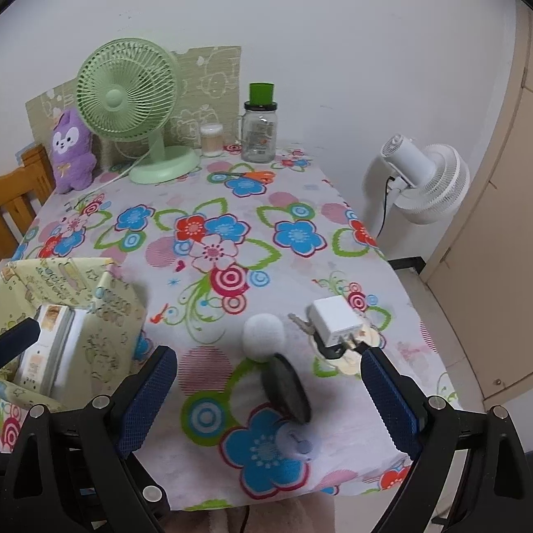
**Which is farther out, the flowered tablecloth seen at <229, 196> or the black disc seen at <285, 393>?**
The flowered tablecloth.

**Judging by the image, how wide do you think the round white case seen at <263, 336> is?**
4.5 centimeters.

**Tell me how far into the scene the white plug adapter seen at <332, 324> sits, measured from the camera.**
23.9 centimeters.

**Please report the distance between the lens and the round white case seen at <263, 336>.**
25.1 centimeters.

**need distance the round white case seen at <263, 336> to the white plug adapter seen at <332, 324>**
7.0 centimeters.

